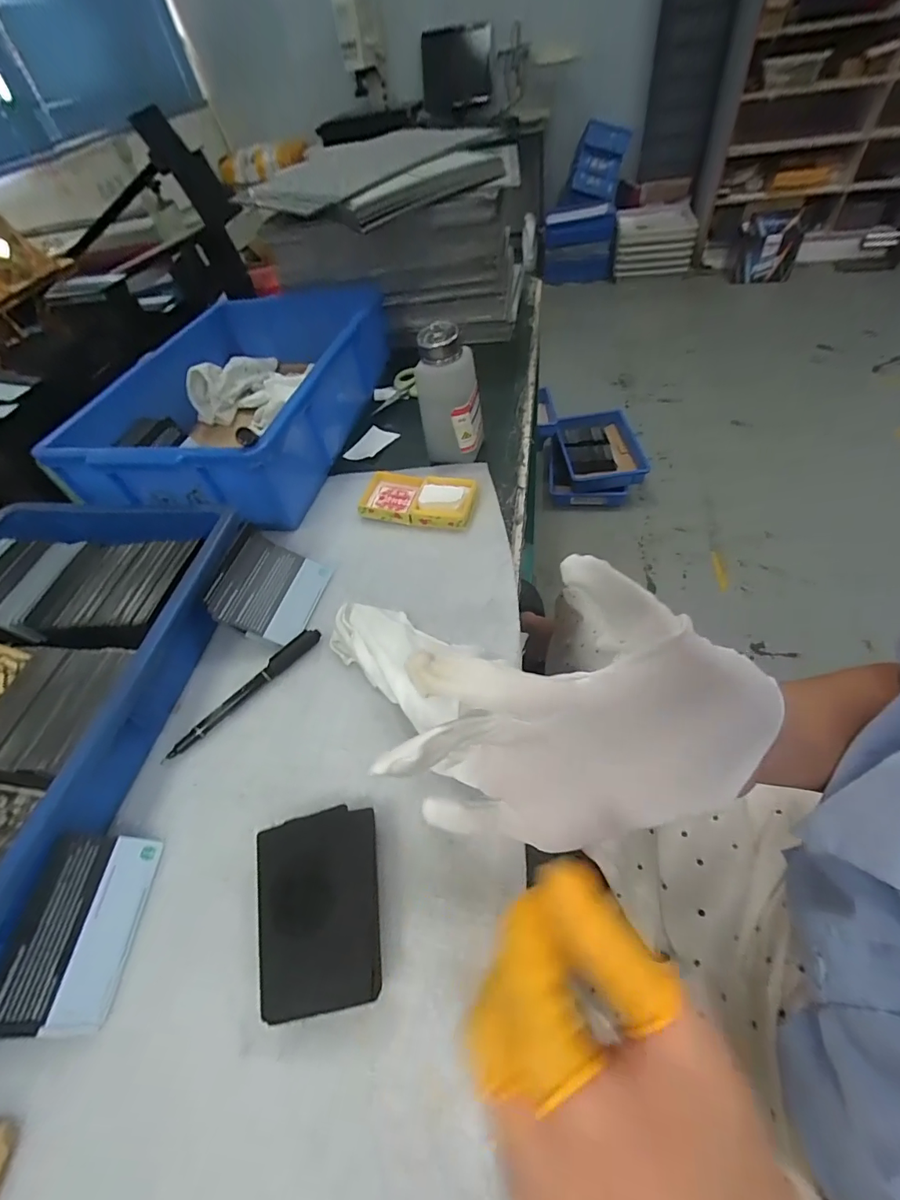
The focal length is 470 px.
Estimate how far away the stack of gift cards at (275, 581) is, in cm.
39.1
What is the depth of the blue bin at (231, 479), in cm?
53.6
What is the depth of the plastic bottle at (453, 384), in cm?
47.1
